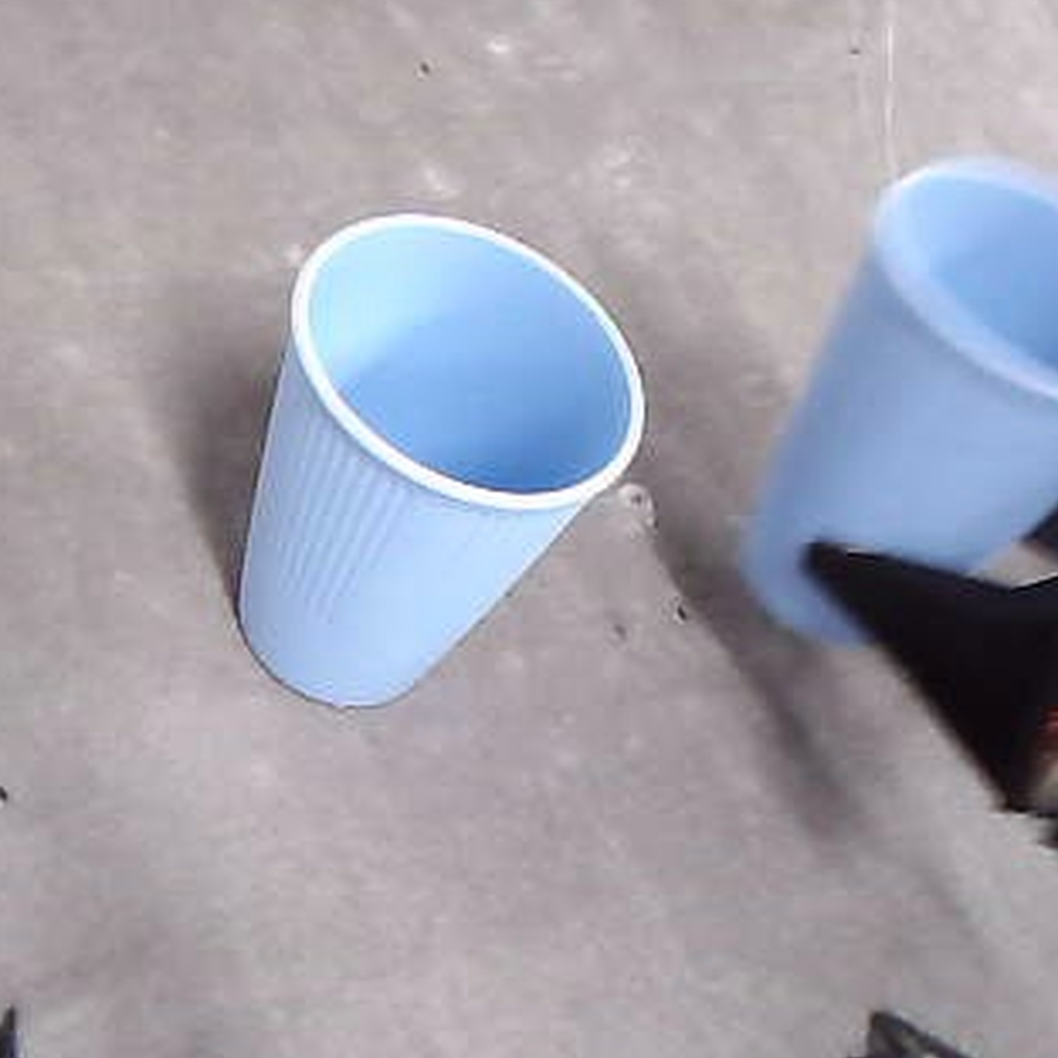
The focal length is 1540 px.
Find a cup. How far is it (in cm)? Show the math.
Location: (456, 405)
Edges: (405, 690), (491, 233)
Span in pixels = sqrt((491 - 405)**2 + (690 - 233)**2) = 465 px
Actual span ~ 11.6 cm
Depth = focal length * actual span / span in pixels = 1540 * 11.6 / 465 = 38.4 cm
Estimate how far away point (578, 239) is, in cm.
55.4
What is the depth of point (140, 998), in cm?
35.6
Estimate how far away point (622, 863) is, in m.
0.423
